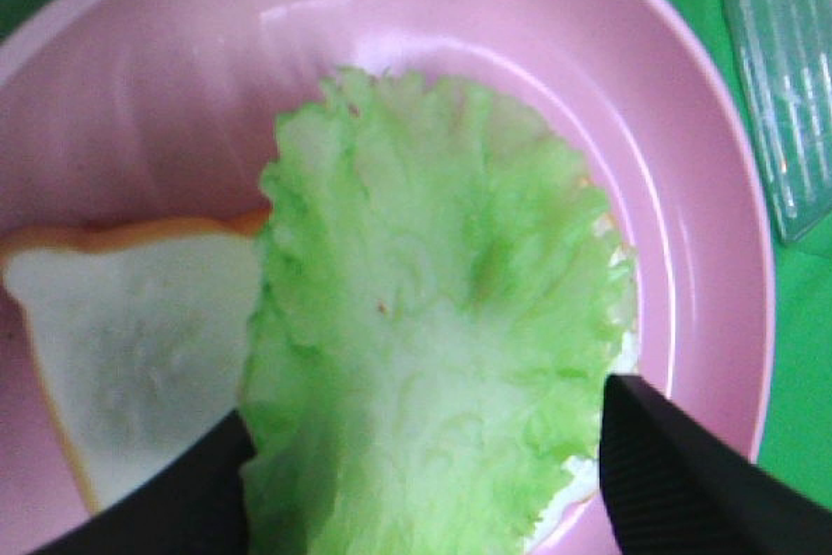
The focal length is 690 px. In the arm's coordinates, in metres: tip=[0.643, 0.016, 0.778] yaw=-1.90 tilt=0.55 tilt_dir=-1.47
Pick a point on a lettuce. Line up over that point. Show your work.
Lettuce: pixel (443, 317)
Where the gripper would land: (402, 397)
Error right in the image ≈ 0.010 m
Error up in the image ≈ 0.015 m
Image right, in the arm's axes = (cos(yaw), sin(yaw)) = (cos(-1.90), sin(-1.90)) = (-0.323, -0.946)
Image up, in the arm's axes = (-sin(yaw), cos(yaw)) = (0.946, -0.323)
Move = error right * image right + error up * image up = 0.010 * (-0.323, -0.946) + 0.015 * (0.946, -0.323) = (0.011, -0.014) m
Target = tip + move = (0.643, 0.016) + (0.011, -0.014) = (0.654, 0.002) m
Distance to move = sqrt(0.011^2 + (-0.014)^2) = 0.018 m
Lined up to begin with (within 0.02 m)? 0.018 < 0.02, so yes
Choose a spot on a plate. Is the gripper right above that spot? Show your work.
Plate: pixel (144, 86)
Where the gripper would land: (402, 397)
Error right in the image ≈ -0.042 m
Error up in the image ≈ 0.058 m
Image right, in the arm's axes = (cos(yaw), sin(yaw)) = (cos(-1.90), sin(-1.90)) = (-0.323, -0.946)
Image up, in the arm's axes = (-sin(yaw), cos(yaw)) = (0.946, -0.323)
Move = error right * image right + error up * image up = -0.042 * (-0.323, -0.946) + 0.058 * (0.946, -0.323) = (0.068, 0.021) m
Target = tip + move = (0.643, 0.016) + (0.068, 0.021) = (0.711, 0.037) m
Distance to move = sqrt(0.068^2 + 0.021^2) = 0.071 m
Lined up (within 0.02 m)? 0.071 >= 0.02, so no
